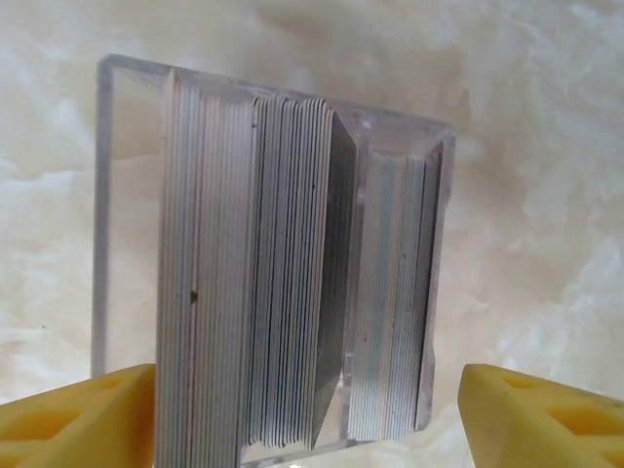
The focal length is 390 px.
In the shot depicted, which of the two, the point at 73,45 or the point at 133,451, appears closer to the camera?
the point at 133,451

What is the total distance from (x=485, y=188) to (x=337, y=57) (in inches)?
3.56

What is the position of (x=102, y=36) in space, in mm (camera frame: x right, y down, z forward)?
(-75, -72, 136)

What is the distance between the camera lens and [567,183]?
192 millimetres

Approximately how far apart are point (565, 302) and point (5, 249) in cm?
25.0

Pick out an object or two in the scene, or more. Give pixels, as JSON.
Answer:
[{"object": "credit cards", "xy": [293, 262]}, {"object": "clear box", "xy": [126, 195]}]

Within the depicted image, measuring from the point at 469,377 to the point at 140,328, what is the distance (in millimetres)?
119

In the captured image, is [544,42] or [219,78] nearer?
[219,78]

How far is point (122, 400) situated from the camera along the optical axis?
0.07 meters

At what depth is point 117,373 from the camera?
8.4cm

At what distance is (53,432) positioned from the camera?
7.0 centimetres

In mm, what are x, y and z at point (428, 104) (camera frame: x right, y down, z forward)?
(52, -59, 169)

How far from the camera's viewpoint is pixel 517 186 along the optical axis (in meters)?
0.18

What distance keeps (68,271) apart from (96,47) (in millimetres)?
82

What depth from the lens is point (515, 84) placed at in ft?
0.59

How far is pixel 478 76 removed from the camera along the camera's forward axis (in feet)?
0.57

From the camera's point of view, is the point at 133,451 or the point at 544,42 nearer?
the point at 133,451

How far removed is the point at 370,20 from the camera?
0.16 meters
